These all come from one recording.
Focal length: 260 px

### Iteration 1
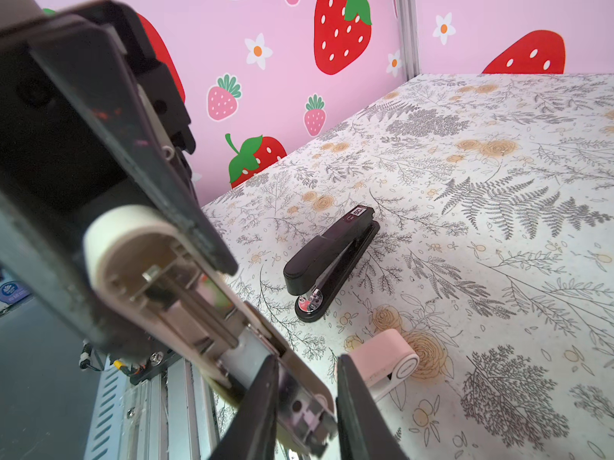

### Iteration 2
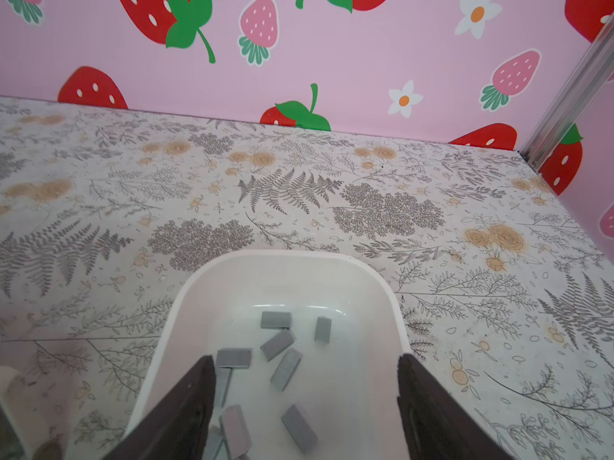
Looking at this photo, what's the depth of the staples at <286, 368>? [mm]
216 mm

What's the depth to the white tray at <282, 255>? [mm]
219 mm

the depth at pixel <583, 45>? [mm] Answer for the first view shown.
436 mm

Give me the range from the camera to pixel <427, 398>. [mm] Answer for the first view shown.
198 mm

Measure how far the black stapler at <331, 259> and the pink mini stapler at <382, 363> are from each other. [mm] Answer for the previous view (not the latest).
112 mm

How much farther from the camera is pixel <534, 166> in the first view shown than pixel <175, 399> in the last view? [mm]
249 mm

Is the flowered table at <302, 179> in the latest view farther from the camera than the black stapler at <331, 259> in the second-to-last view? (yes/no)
yes

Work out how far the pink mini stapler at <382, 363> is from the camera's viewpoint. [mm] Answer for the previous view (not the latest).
195 mm

